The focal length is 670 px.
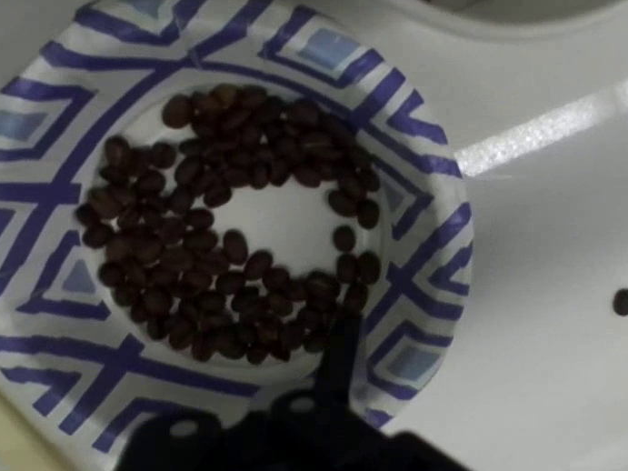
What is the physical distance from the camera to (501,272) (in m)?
0.242

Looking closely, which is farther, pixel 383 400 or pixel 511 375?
pixel 511 375

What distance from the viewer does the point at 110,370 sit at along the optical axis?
0.231 meters

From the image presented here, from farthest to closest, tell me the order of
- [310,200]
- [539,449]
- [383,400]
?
[539,449] > [310,200] > [383,400]

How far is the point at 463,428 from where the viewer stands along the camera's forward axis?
25.6 cm

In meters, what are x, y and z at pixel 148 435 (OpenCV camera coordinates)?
(-0.026, 0.032, 0.110)

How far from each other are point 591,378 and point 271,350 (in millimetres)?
126

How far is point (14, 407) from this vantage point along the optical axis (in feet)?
0.842

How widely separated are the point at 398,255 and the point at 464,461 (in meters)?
0.095

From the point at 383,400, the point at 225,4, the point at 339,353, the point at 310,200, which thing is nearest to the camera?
the point at 339,353

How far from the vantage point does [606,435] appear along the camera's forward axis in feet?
0.839

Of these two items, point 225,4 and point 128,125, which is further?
point 128,125

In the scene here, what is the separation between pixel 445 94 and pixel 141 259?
0.390ft

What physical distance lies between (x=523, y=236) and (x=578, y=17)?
137 mm

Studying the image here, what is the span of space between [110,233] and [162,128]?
40 millimetres

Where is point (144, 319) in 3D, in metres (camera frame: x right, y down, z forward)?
(-0.058, 0.030, 0.244)

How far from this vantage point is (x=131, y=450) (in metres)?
0.108

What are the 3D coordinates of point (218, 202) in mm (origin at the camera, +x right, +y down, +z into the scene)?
(-31, -11, 235)

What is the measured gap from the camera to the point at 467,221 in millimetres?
203

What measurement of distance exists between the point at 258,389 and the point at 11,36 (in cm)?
13.9

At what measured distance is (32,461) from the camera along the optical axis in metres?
0.257

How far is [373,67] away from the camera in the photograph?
0.193 m

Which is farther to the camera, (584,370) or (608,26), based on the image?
(584,370)
